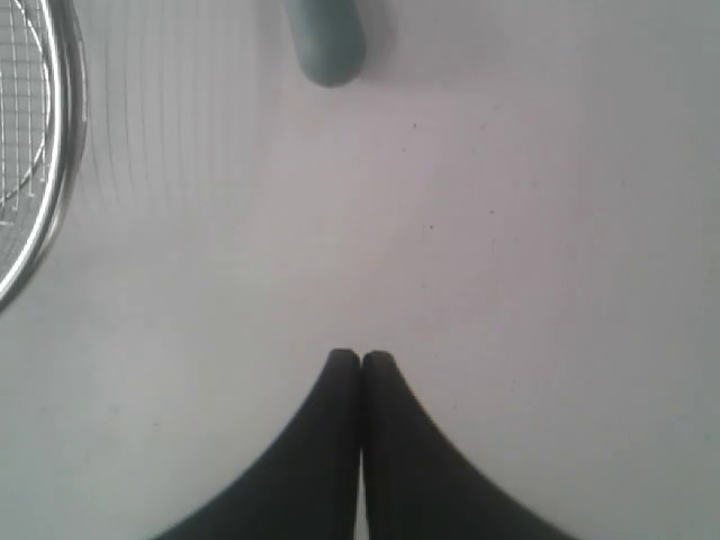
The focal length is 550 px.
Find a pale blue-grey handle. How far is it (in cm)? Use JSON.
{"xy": [329, 34], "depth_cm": 18.8}
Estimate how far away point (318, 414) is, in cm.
9.0
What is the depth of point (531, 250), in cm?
20.9
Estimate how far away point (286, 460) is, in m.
0.08
